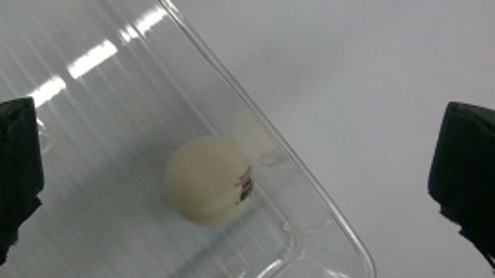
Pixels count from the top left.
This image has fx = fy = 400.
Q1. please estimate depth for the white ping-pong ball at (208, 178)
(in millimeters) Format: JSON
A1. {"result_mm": 168}

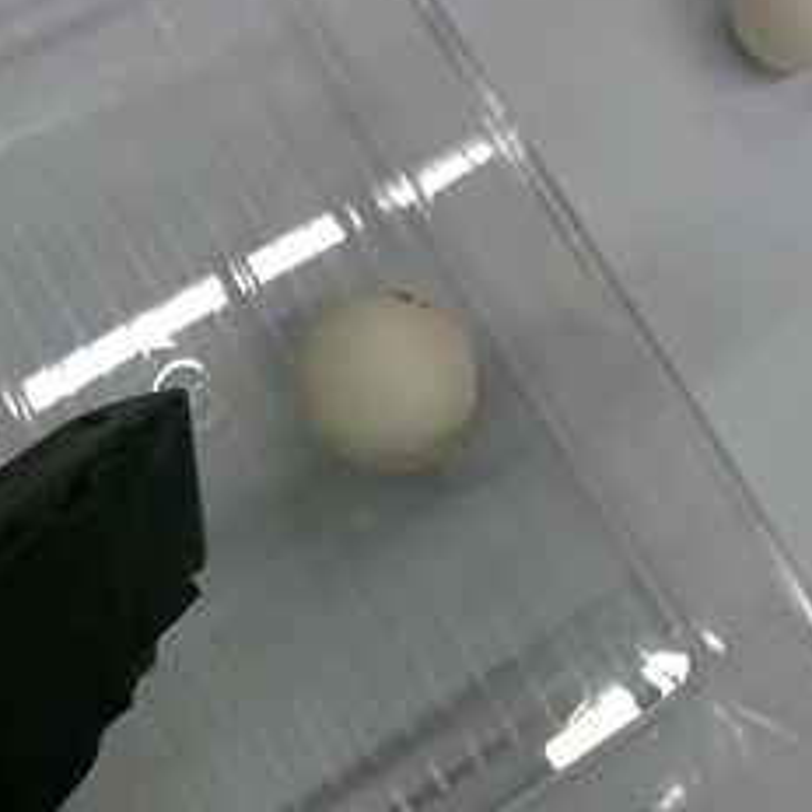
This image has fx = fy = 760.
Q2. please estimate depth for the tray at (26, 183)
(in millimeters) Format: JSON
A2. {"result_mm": 190}

